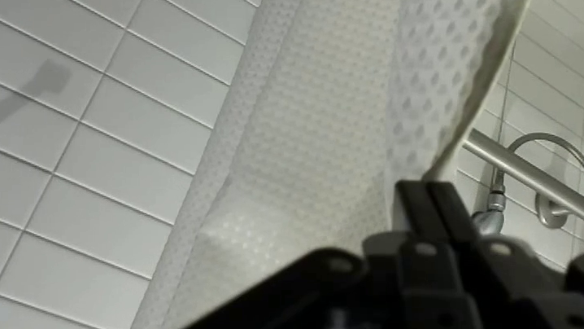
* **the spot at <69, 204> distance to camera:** 28.2in
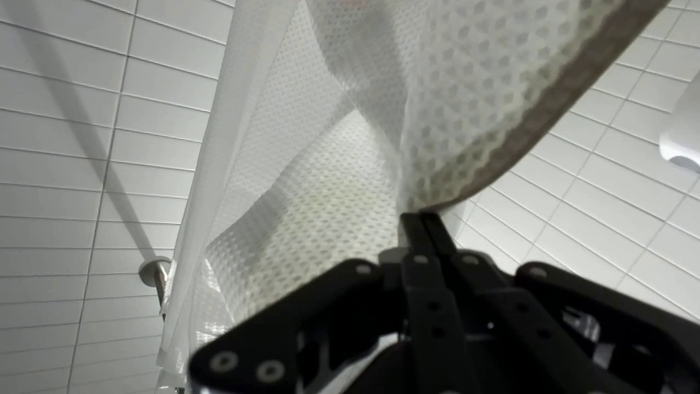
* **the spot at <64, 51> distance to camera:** 27.3in
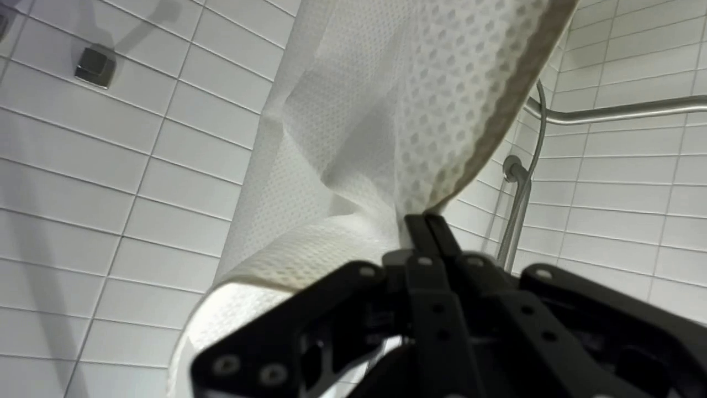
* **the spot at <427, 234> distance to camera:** 5.9in
